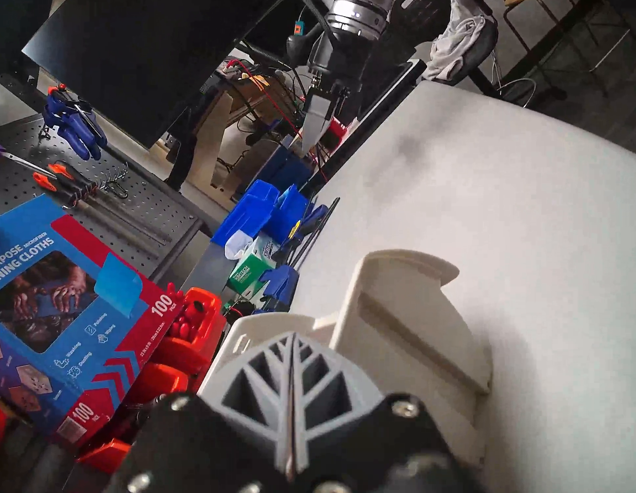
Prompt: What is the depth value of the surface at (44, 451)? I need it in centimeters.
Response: I'd say 31.6 cm.

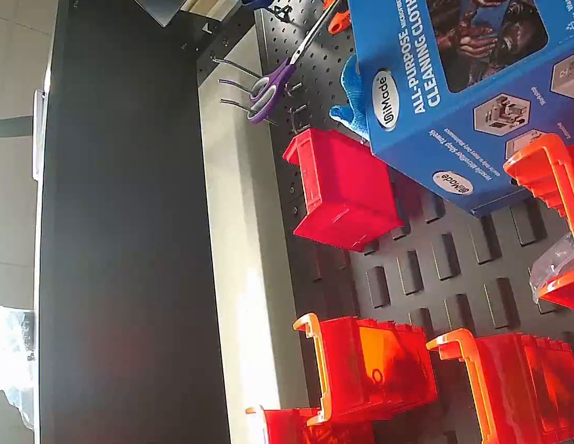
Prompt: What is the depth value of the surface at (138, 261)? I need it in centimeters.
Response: I'd say 81.0 cm.

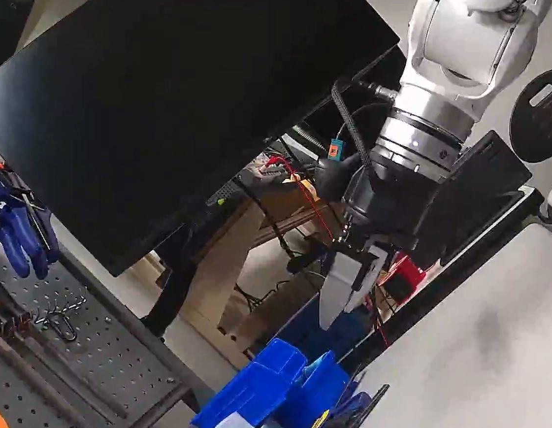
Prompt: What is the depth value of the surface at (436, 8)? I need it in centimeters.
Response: I'd say 41.1 cm.

